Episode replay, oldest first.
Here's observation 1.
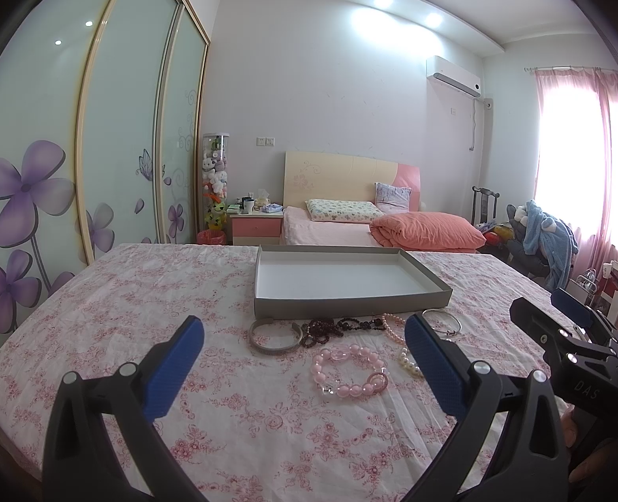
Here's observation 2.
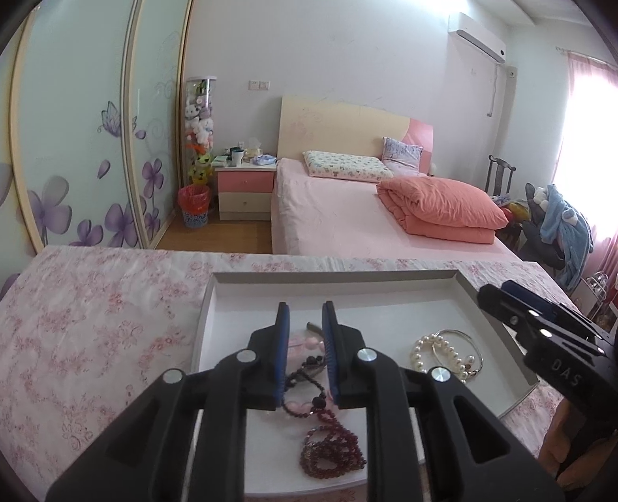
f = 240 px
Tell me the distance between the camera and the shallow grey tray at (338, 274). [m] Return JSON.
{"value_m": 0.27}

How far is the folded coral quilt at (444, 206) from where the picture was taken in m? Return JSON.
{"value_m": 1.06}

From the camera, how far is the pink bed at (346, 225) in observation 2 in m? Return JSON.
{"value_m": 1.14}

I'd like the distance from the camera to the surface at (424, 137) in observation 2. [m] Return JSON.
{"value_m": 2.02}

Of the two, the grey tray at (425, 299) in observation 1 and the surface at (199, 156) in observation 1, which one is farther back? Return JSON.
{"value": "surface at (199, 156) in observation 1"}

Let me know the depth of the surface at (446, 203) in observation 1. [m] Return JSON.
{"value_m": 2.72}

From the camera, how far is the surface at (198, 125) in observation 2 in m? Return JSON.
{"value_m": 1.58}

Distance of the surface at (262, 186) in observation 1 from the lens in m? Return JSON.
{"value_m": 2.35}

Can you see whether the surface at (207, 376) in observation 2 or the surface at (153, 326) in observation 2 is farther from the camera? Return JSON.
{"value": "surface at (153, 326) in observation 2"}

